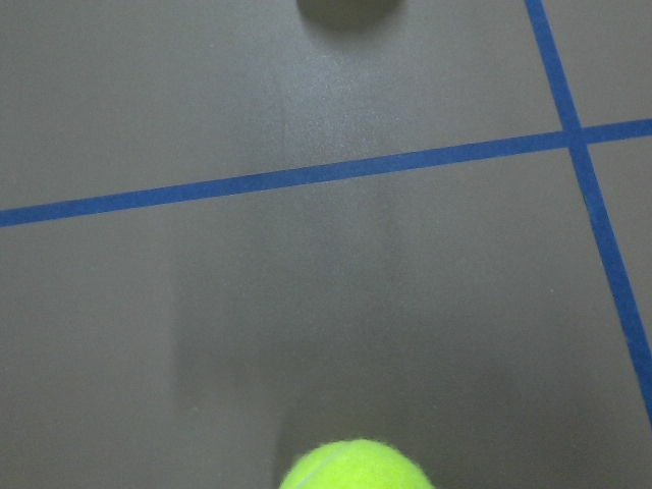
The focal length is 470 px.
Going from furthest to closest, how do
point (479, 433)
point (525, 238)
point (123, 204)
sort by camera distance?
point (123, 204) → point (525, 238) → point (479, 433)

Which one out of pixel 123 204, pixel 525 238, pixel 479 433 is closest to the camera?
pixel 479 433

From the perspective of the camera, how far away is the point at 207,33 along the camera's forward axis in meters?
0.30

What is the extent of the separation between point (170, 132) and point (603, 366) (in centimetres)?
26.5

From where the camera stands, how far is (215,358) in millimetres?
242

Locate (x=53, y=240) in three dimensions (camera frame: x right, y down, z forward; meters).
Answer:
(-0.155, -0.001, 0.266)

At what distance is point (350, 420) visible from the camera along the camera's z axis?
0.23m

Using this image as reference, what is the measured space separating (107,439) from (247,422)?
0.233 ft

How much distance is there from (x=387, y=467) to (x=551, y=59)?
24.3cm

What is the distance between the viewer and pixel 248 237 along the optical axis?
0.26 meters

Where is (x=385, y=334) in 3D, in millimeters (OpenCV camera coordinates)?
(30, 47, 240)

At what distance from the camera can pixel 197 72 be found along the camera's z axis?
29.0 cm

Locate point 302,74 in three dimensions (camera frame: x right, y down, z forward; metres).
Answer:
(-0.015, -0.102, 0.285)

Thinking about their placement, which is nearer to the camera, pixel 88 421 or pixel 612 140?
pixel 88 421

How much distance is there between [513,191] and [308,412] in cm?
16.0

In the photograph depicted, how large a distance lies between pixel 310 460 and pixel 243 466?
0.06 metres

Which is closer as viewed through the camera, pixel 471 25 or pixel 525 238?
pixel 525 238

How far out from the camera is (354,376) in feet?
0.77

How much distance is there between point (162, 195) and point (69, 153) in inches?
2.61

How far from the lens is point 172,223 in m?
0.26

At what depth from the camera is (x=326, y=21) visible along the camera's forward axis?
294mm

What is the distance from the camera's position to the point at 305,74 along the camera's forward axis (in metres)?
0.28

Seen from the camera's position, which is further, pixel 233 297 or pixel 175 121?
pixel 175 121
